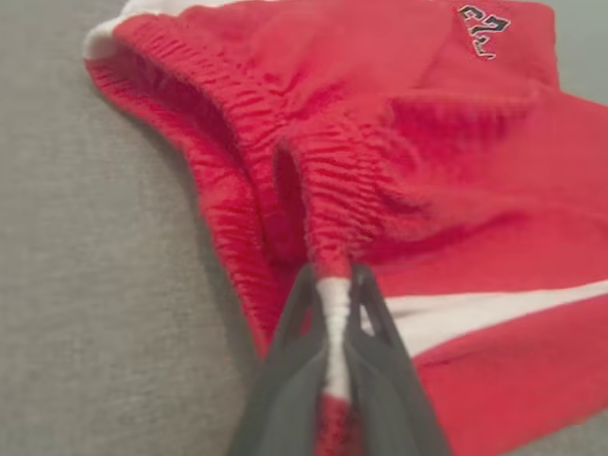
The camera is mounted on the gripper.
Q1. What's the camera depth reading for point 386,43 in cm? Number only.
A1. 22.4

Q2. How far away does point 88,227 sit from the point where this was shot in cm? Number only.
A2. 15.1

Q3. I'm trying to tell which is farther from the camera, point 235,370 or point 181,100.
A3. point 181,100

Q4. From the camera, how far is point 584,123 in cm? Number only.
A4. 25.0

